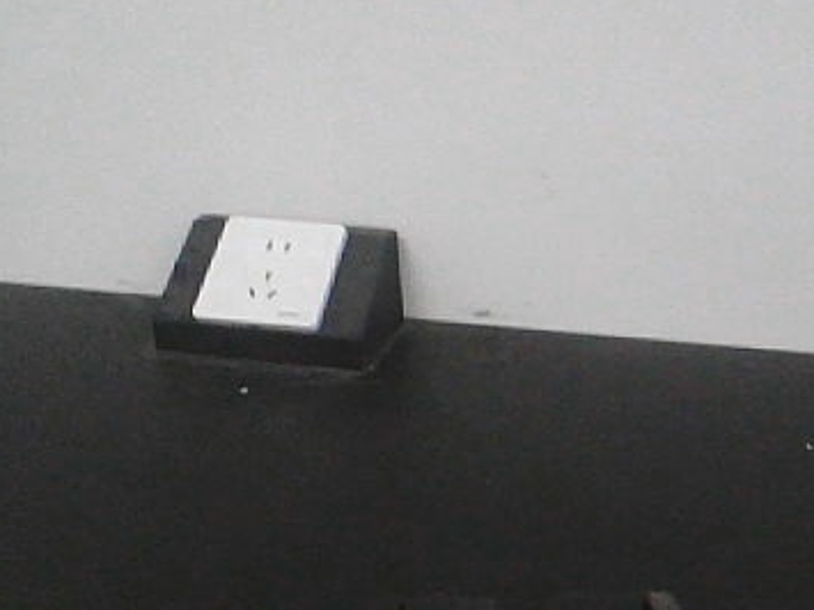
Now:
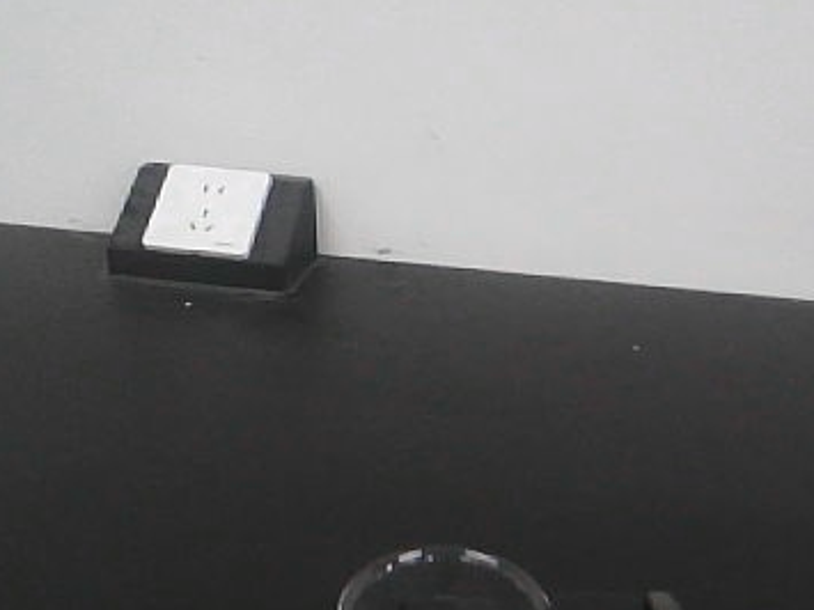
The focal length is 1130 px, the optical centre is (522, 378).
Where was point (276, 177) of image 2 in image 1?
[352, 230]
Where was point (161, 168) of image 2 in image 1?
[218, 222]
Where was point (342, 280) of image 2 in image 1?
[432, 351]
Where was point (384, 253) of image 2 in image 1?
[483, 316]
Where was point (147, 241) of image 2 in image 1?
[199, 312]
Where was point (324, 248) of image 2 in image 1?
[411, 311]
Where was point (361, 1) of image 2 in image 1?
[452, 13]
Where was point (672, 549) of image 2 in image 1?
out of view
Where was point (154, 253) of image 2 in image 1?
[207, 325]
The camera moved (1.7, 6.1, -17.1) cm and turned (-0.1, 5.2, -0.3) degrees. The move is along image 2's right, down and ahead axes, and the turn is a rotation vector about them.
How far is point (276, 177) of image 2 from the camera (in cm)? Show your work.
Match in image 1: (352, 230)
Lens distortion: small
Corrected for the turn = (352, 230) rotated by (0.1, -5.2, 0.3) degrees = (246, 224)
Shift in y = 224 − 177 = 47 px
Pixels from centre = 224 − 378 = -154 px
Depth = (focal length × move down − pixels from centre × move ahead) ÷ shift = (1130 × 6.1 − (-154) × (-17.1)) ÷ 47 = (6893 − 2633.4) ÷ 47 = 4259.6 ÷ 47 = 90.6 cm
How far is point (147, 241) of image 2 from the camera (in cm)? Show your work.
Match in image 1: (199, 312)
Lens distortion: small
Corrected for the turn = (199, 312) rotated by (0.1, -5.2, 0.3) degrees = (85, 306)
Shift in y = 306 − 241 = 65 px
Pixels from centre = 306 − 378 = -72 px
Depth = (focal length × move down − pixels from centre × move ahead) ÷ shift = (1130 × 6.1 − (-72) × (-17.1)) ÷ 65 = (6893 − 1231.2) ÷ 65 = 5661.8 ÷ 65 = 87.1 cm
